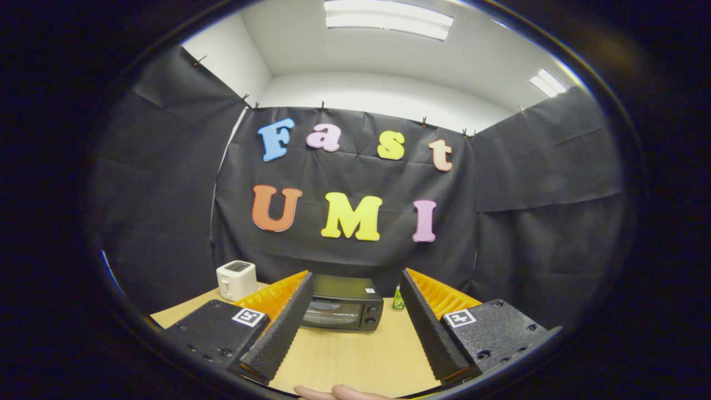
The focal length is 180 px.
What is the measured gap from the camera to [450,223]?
1.126 meters

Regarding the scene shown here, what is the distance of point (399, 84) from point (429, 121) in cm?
61.6

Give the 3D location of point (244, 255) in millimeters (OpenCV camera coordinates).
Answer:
(-748, 396, 922)

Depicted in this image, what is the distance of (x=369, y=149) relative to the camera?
1.171m

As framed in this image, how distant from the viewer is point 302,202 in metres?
1.061

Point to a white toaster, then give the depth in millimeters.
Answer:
(236, 279), 514 millimeters

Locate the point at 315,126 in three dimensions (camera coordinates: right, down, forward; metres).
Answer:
(-0.330, -0.628, 1.170)

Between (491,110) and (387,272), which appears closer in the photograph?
(387,272)

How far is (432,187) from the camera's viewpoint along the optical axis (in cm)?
116.5

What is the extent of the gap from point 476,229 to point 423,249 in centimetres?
45.0

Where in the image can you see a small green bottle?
(398, 298)

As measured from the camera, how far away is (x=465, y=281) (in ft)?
3.370

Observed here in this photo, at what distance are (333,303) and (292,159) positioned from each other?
100.8 cm

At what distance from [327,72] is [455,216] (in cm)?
198.0

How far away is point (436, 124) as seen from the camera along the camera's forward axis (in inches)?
50.79

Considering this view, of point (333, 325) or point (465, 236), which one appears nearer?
point (333, 325)

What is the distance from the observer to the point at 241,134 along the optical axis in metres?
1.056

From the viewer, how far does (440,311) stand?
0.078 metres

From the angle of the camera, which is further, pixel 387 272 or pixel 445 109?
pixel 445 109

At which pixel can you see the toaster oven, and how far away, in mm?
(342,310), 481 mm
